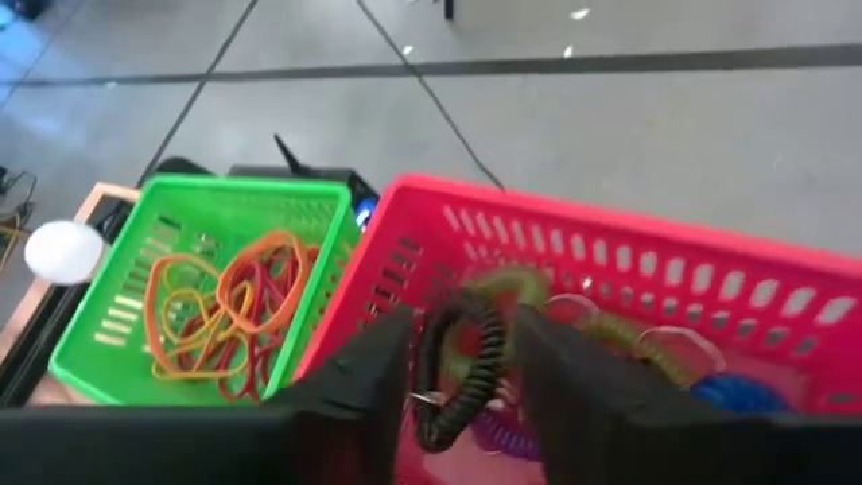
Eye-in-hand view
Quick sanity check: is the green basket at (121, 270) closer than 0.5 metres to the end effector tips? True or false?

true

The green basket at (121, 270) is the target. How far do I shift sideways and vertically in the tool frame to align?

left: 0.177 metres, down: 0.040 metres

